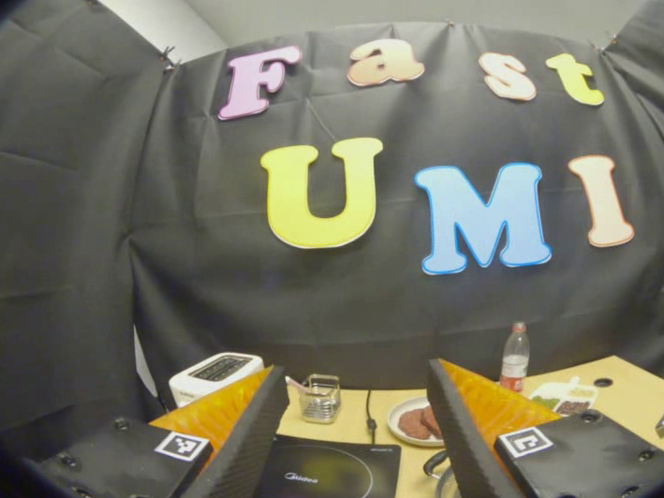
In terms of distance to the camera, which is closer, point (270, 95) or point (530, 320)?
point (530, 320)

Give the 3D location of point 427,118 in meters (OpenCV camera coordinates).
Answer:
(0.286, -0.449, 0.794)

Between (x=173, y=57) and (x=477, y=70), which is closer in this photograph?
(x=477, y=70)

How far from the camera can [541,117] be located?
2.351 ft

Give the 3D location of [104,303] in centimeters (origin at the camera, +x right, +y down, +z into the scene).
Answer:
(-74.3, 20.9, 75.2)

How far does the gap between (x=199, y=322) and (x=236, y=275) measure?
0.756 ft

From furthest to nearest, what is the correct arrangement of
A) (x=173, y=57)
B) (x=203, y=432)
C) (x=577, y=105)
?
1. (x=173, y=57)
2. (x=577, y=105)
3. (x=203, y=432)

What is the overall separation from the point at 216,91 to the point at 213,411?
121.0 centimetres

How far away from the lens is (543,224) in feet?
2.270

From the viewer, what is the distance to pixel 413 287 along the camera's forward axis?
2.535 ft

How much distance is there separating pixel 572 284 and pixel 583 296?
66 millimetres

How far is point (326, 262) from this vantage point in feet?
2.679

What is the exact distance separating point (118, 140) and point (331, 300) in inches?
40.12

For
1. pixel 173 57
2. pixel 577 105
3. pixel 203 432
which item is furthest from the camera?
pixel 173 57

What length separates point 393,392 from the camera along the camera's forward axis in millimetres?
734

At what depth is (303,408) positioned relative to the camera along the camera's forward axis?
0.628m

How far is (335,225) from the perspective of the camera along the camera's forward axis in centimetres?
81.8

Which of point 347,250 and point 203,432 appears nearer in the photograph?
point 203,432

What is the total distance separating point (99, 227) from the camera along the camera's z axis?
77.8 centimetres

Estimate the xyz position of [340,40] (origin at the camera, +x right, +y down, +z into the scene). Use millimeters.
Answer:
(18, -902, 883)

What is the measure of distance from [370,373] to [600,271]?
0.786 metres

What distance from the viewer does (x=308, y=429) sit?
581 mm

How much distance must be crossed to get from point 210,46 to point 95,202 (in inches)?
83.67
